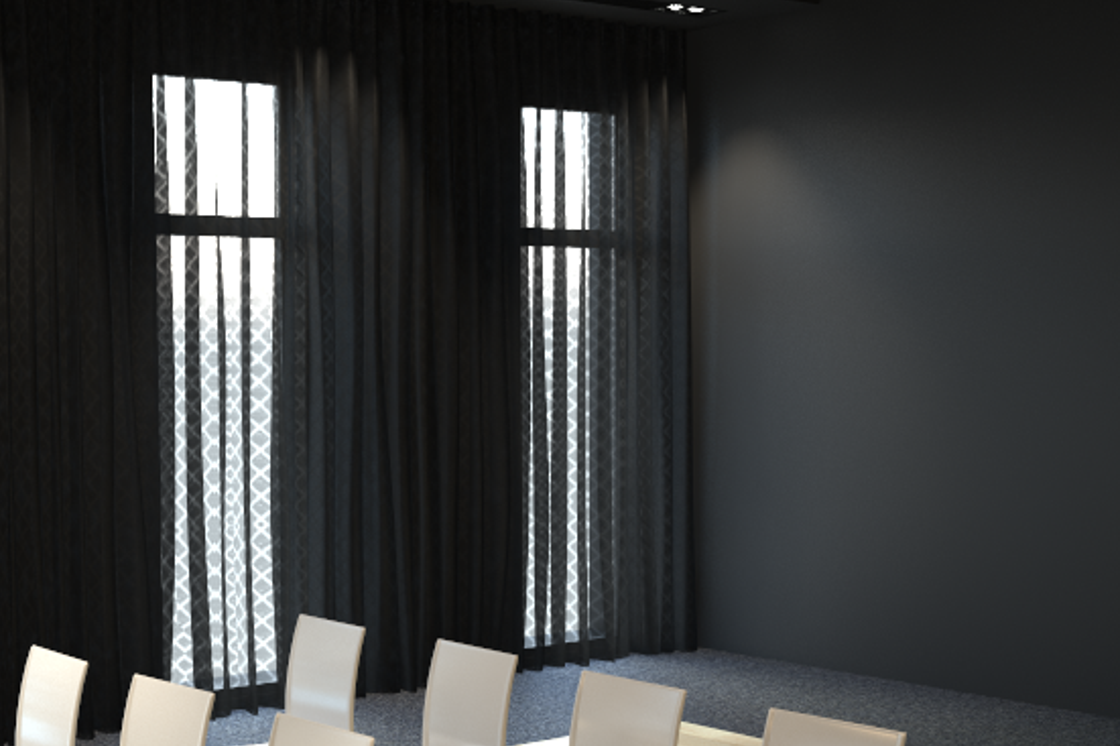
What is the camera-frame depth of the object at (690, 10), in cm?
958.9
